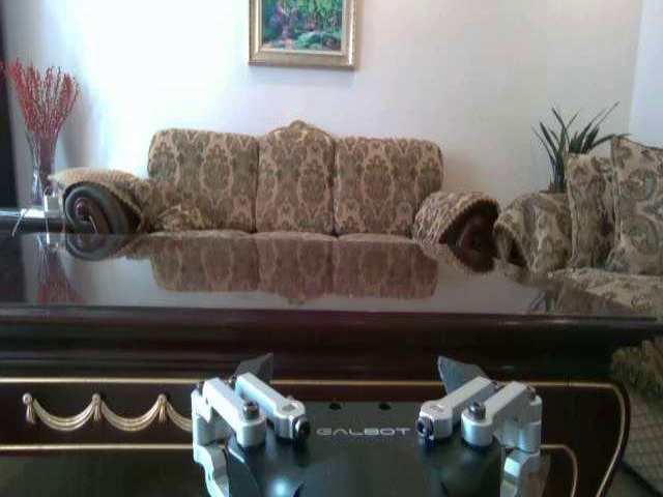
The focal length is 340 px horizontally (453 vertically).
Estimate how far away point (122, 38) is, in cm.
254.1
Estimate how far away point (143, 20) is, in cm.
253.3
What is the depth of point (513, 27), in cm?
259.9
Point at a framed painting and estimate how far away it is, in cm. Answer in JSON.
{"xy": [309, 33], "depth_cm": 255.9}
